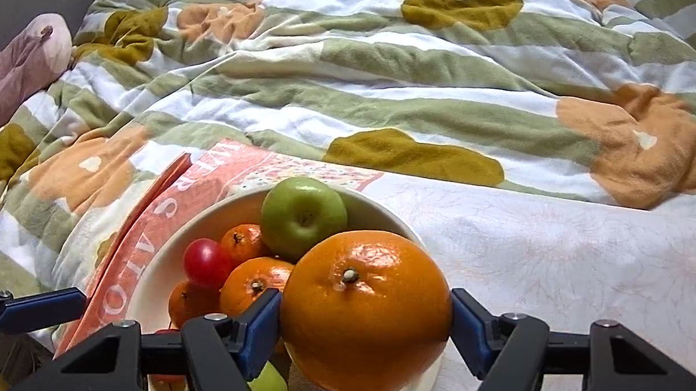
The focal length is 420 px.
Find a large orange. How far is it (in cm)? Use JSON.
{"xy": [366, 309], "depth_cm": 11.4}
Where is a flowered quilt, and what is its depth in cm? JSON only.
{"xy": [630, 87], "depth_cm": 57.2}
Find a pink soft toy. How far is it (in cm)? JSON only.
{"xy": [37, 56], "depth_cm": 73.8}
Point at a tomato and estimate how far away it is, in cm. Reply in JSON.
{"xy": [206, 260], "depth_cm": 23.3}
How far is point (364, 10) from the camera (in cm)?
84.0
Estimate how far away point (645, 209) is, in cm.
46.4
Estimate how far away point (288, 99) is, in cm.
74.0
